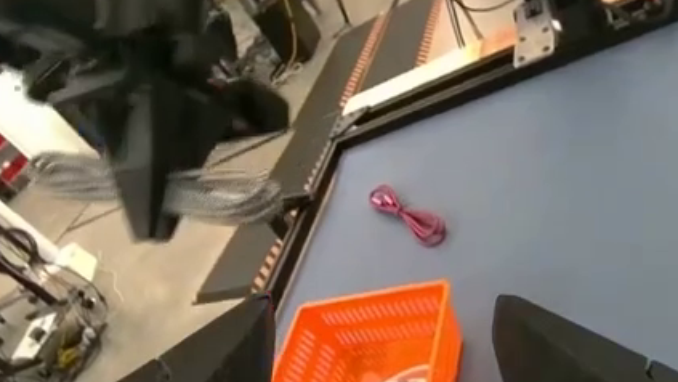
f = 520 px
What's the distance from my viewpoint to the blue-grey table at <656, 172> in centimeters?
43.4
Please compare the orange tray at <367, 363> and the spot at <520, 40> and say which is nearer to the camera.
orange tray at <367, 363>
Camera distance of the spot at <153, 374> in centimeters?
6.8
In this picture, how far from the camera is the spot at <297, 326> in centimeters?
46.6
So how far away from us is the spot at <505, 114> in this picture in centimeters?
63.2
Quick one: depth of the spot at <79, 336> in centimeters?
305.4
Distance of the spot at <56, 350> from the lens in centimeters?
300.2
